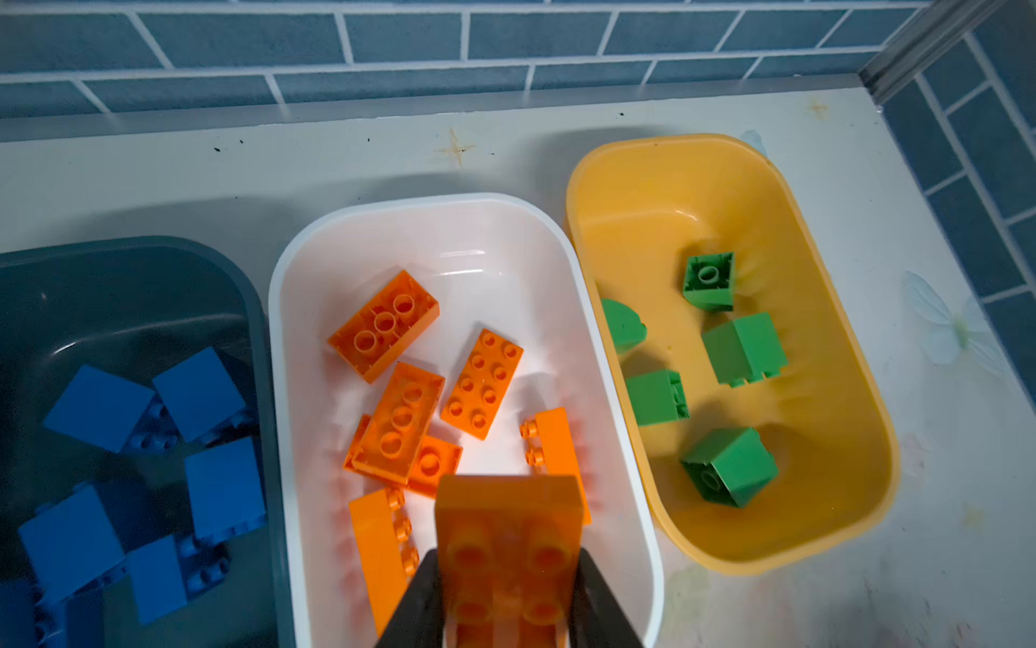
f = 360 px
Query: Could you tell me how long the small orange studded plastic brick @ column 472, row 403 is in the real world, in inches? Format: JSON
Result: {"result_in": 2.4}
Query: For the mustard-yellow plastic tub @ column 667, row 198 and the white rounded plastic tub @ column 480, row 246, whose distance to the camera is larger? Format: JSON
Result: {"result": "mustard-yellow plastic tub"}
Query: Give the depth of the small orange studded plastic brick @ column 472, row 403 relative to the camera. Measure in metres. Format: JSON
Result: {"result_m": 0.230}
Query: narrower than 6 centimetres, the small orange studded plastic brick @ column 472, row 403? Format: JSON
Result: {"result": true}
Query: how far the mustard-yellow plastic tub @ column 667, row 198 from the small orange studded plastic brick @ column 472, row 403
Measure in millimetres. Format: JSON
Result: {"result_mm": 209}
